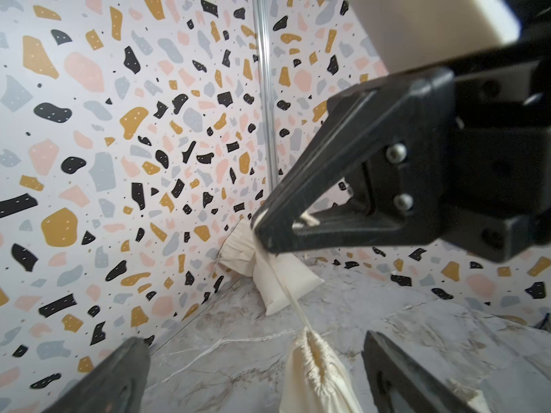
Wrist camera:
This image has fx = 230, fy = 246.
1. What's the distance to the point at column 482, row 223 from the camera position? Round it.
Roughly 0.10 metres
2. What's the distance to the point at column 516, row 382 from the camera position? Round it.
Roughly 0.45 metres
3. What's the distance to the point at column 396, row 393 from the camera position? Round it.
Roughly 0.08 metres
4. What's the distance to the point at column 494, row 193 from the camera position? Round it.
Roughly 0.10 metres
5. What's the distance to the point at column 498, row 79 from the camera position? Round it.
Roughly 0.09 metres
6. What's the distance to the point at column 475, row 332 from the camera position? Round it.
Roughly 0.54 metres
